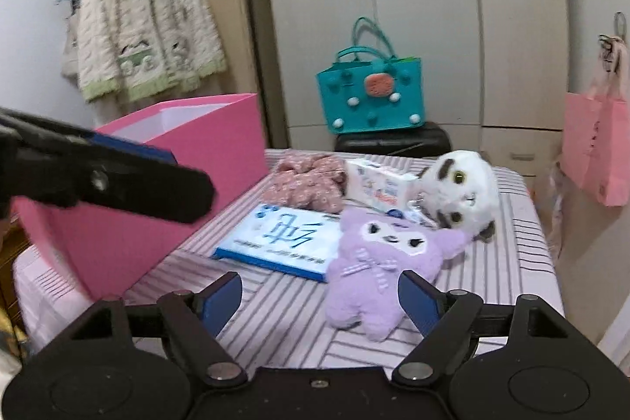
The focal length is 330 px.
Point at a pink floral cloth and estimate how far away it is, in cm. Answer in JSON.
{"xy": [311, 181], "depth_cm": 32.7}
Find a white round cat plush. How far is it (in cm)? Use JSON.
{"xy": [464, 190], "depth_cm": 23.6}
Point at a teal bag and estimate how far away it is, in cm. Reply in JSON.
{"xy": [368, 94], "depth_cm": 88.8}
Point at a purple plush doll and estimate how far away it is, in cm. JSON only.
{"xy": [377, 273], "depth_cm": 19.8}
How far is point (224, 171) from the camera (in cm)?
35.4
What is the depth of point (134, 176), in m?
0.083
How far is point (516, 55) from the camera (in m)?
0.856
